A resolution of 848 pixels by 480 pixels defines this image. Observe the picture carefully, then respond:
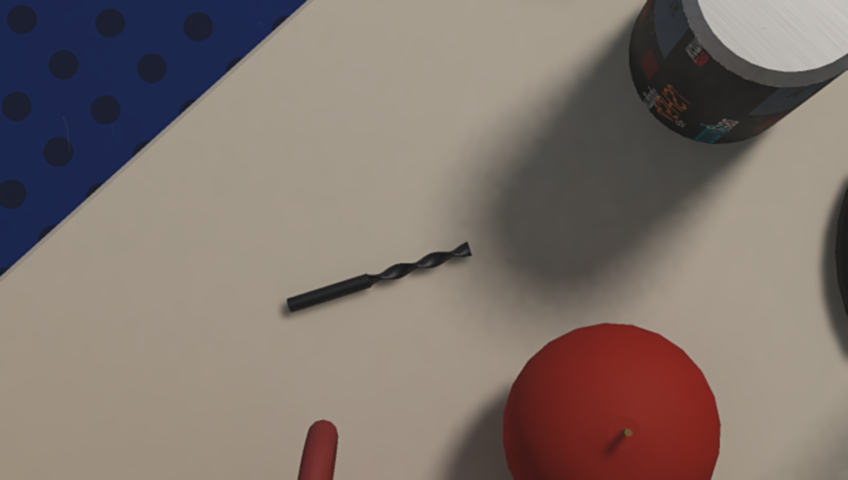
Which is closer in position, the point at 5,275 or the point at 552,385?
the point at 552,385

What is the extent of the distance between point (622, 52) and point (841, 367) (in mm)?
142

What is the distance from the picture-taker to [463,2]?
2.186 ft

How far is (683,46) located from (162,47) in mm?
1001

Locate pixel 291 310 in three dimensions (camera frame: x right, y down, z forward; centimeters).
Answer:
(-4.8, 2.6, 64.9)

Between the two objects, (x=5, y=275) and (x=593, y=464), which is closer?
(x=593, y=464)

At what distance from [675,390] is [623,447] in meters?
0.027

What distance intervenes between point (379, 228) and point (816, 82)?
7.15 inches

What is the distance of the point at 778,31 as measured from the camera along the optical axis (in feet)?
1.783

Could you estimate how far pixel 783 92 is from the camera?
55.5cm

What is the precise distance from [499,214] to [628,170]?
0.051 meters

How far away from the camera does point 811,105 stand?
666 mm

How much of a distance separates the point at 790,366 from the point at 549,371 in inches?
4.31

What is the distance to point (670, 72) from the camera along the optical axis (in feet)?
1.965

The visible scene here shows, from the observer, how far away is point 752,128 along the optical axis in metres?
0.627

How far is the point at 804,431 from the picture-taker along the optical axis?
0.653 m

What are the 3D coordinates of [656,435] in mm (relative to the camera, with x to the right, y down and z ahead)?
(76, 64, 584)

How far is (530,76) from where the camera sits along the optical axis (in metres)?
0.664

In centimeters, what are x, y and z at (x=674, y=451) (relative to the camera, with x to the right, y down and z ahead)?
(8.2, 6.9, 58.6)

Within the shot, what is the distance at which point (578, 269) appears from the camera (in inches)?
25.88
